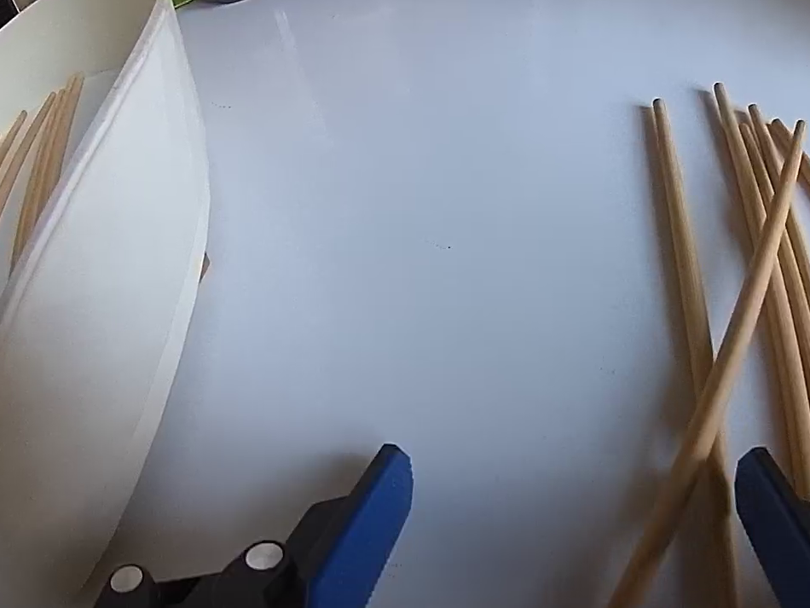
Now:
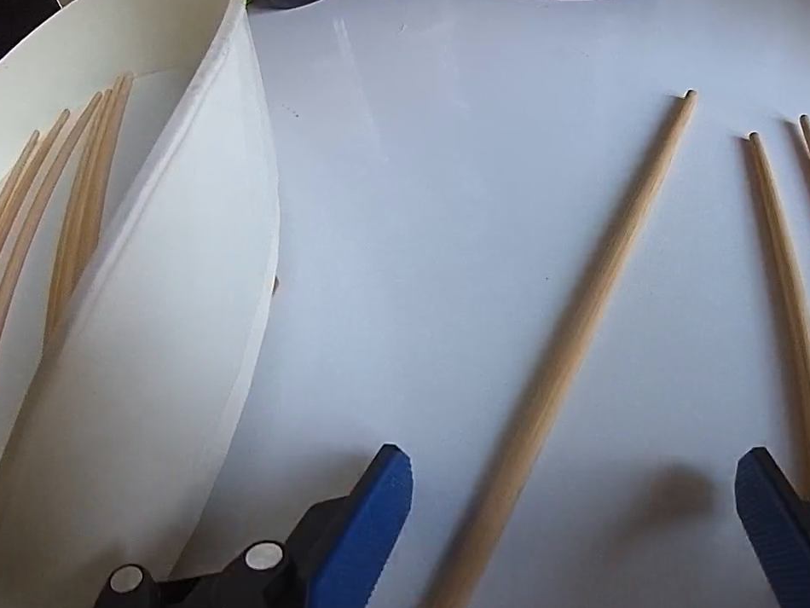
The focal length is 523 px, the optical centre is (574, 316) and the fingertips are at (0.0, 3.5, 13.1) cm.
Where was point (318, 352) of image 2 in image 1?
[247, 336]
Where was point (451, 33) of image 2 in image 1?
[385, 19]
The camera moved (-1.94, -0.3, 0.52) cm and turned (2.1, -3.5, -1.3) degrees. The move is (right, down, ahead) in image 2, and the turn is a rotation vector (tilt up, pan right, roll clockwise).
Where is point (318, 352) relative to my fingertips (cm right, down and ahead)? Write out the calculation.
Match in image 1: (247, 336)
Lens distortion: too large to triangulate
Depth by eye ≈ 13.6 cm
Right of the camera ≈ -7.3 cm
Down from the camera ≈ 1.0 cm
From the fingertips = (right, down, depth) − fingertips = (-7.3, 1.0, 13.6) − (0.0, 3.5, 13.1) = (-7.3, -2.5, 0.5) cm
Between the fingers? no
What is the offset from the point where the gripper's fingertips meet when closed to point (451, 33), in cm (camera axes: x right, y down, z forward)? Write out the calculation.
Match in image 1: (385, 19)
Lens distortion: too large to triangulate
Depth by eye ≈ 21.3 cm
Right of the camera ≈ -5.7 cm
Down from the camera ≈ -13.1 cm
From the fingertips = (right, down, depth) − fingertips = (-5.7, -13.1, 21.3) − (0.0, 3.5, 13.1) = (-5.7, -16.6, 8.2) cm
Between the fingers? no
